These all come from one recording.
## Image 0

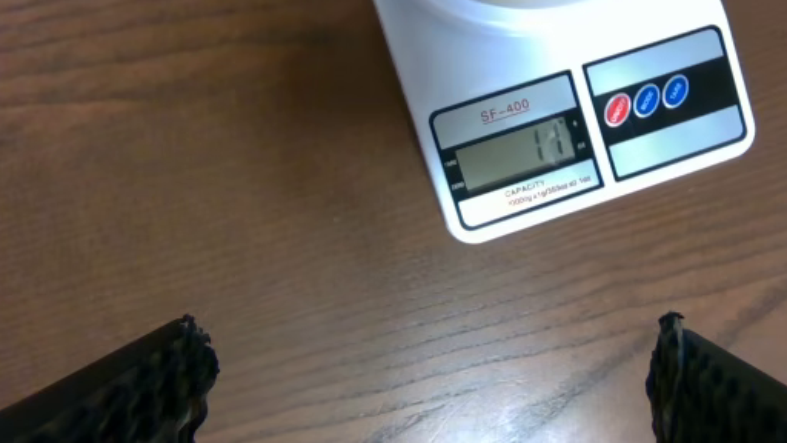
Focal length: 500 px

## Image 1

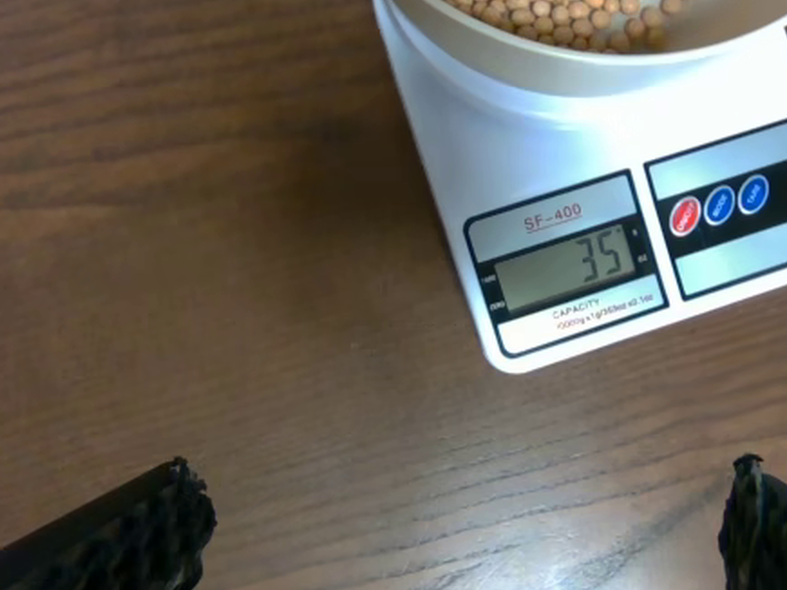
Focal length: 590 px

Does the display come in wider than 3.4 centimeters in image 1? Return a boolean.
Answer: false
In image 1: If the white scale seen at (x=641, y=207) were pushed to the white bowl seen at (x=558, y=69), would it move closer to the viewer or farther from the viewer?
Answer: closer
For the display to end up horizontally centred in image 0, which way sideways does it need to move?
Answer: left
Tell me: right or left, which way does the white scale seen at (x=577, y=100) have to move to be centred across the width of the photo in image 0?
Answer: left
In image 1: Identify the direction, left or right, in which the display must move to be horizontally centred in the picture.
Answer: left
